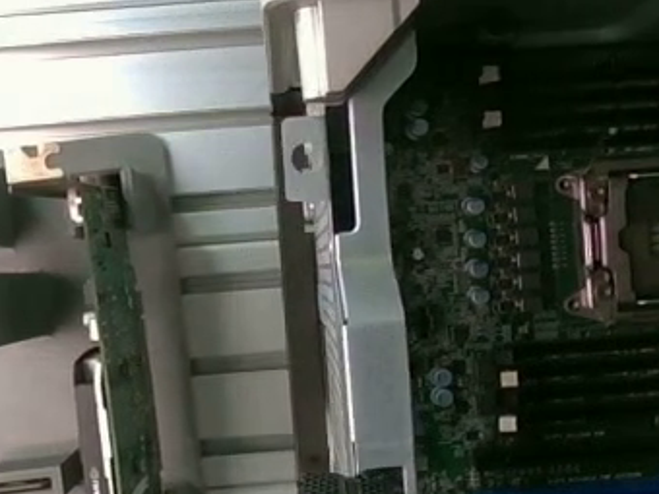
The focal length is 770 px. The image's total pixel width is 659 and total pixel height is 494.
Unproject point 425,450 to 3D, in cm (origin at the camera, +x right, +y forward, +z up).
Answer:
(4.5, 35.8, -9.5)

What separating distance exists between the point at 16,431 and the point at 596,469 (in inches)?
10.73

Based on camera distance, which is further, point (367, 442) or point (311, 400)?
point (311, 400)

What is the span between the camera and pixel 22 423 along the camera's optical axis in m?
0.350

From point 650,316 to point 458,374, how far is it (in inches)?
3.70

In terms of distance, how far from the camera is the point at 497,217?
0.360 m

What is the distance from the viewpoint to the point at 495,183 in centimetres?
36.1

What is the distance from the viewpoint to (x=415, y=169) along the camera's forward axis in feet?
1.180

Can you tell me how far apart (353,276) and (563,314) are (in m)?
0.180

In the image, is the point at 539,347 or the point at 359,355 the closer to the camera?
the point at 359,355

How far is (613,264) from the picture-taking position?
359mm

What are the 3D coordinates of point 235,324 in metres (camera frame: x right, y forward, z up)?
(-0.046, 0.370, -0.038)

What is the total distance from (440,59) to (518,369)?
0.484 ft

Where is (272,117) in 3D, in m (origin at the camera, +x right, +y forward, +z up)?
(-0.028, 0.368, 0.062)

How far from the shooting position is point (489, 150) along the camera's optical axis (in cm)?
36.0

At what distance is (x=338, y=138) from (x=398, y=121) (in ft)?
0.464

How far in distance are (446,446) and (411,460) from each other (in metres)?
0.161

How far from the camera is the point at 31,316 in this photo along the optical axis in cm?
33.2

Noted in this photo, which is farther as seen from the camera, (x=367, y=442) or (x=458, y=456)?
(x=458, y=456)

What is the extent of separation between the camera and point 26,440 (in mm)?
350

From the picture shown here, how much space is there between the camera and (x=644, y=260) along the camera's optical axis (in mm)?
362
